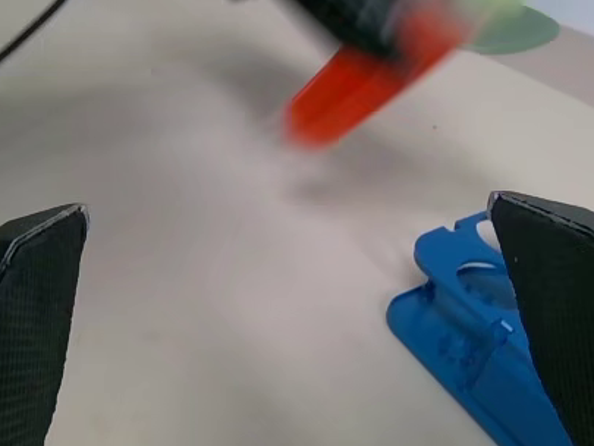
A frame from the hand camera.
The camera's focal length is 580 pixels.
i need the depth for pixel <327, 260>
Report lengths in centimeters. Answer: 29.5 centimeters.
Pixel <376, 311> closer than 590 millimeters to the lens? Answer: Yes.
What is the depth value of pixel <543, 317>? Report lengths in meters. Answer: 0.088 meters.
